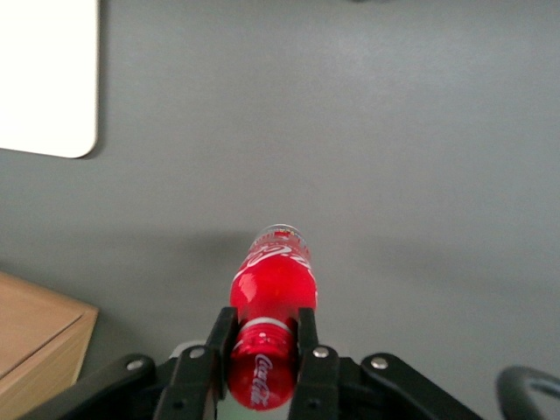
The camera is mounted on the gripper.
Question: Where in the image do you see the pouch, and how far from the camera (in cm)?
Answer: I'd need a view that shows the pouch, and this one doesn't.

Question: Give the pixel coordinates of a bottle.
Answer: [271, 288]

